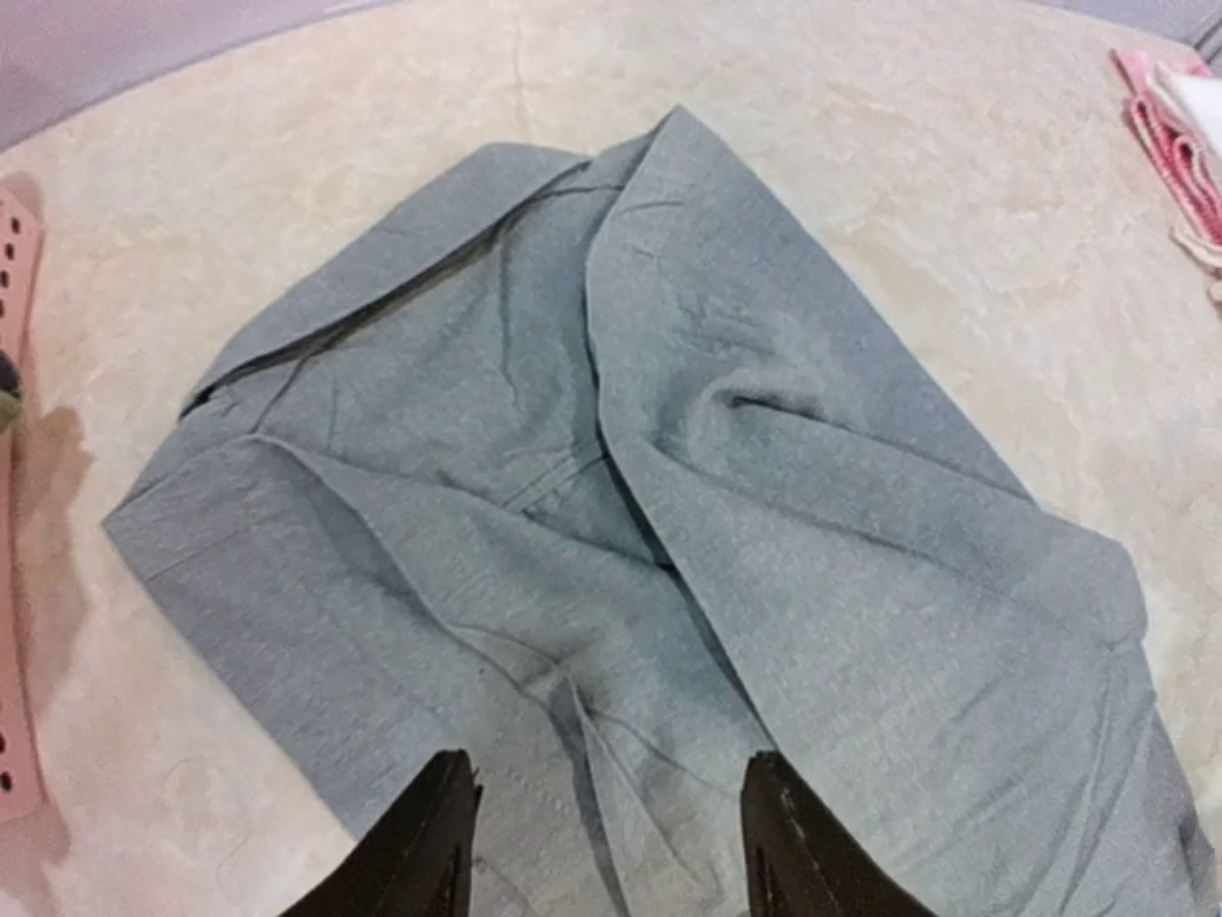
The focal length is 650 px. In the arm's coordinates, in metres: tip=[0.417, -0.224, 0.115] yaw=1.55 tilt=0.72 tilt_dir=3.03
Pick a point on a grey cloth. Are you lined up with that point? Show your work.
Grey cloth: at (575, 486)
Where the gripper would land, going straight down: (579, 707)
Gap right in the image ≈ -0.002 m
Gap up in the image ≈ 0.071 m
Image right, in the arm's axes = (cos(yaw), sin(yaw)) = (cos(1.55), sin(1.55)) = (0.021, 1.000)
Image up, in the arm's axes = (-sin(yaw), cos(yaw)) = (-1.000, 0.021)
Move = gap right × image right + gap up × image up = -0.002 × (0.021, 1.000) + 0.071 × (-1.000, 0.021) = (-0.071, -0.001) m
New position = tip + move = (0.417, -0.224) + (-0.071, -0.001) = (0.346, -0.225) m
Length of the move = √((-0.071)² + (-0.001)²) = 0.071 m
Lined up (within 0.02 m)? 0.071 ≥ 0.02, so no
